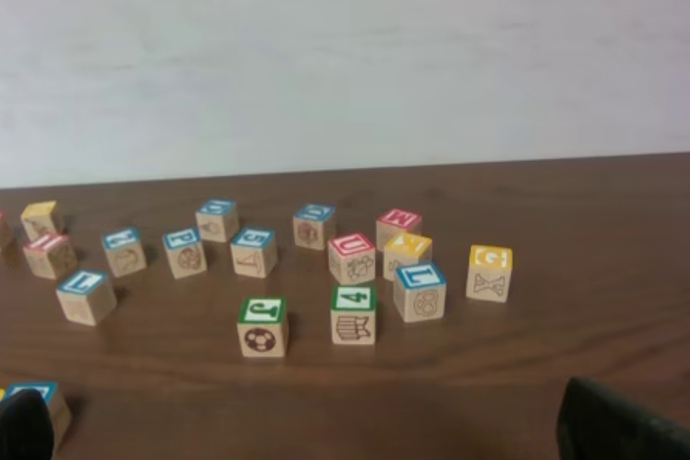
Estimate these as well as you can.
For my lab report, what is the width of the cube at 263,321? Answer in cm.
3.3 cm.
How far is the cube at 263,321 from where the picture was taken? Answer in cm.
33.6 cm.
